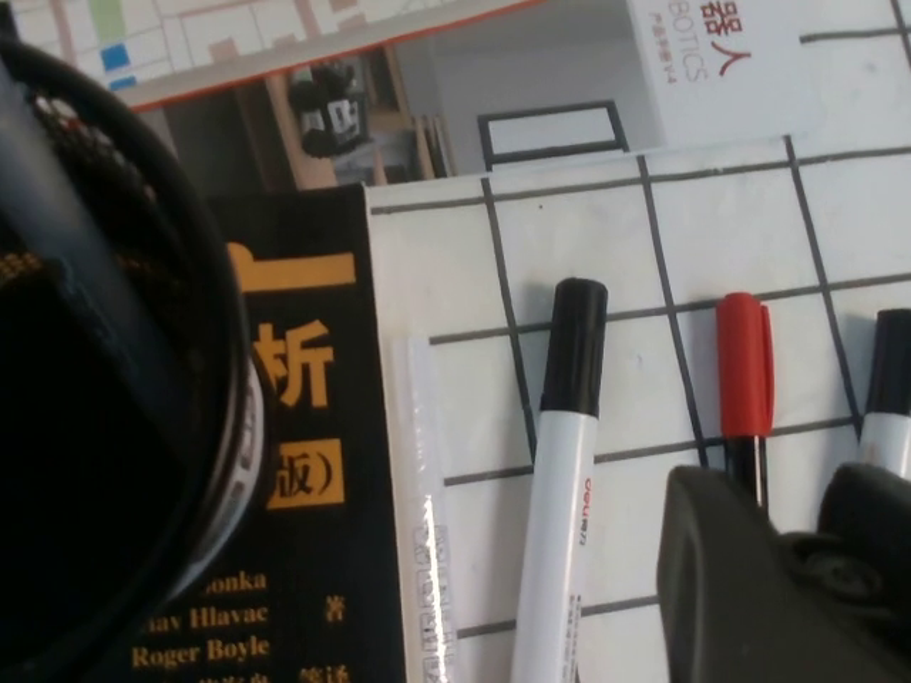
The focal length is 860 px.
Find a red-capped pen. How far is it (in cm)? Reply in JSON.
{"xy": [745, 330], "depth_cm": 24.3}
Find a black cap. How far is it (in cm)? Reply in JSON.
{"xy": [580, 299], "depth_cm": 23.6}
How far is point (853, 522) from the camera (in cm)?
10.8
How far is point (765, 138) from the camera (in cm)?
26.7
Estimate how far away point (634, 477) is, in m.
0.243
